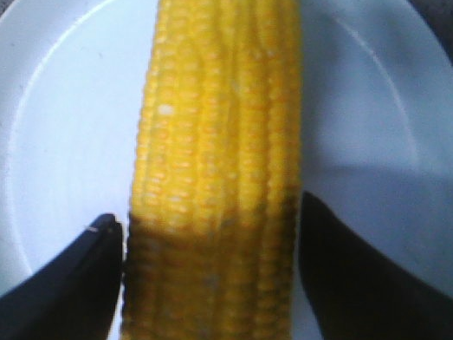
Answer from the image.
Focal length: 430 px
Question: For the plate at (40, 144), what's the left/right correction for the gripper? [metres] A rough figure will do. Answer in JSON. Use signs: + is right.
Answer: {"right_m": -0.07}

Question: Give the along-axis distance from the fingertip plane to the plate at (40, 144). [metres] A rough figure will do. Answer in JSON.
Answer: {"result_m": 0.06}

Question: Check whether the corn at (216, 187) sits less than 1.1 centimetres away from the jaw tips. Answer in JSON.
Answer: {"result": false}

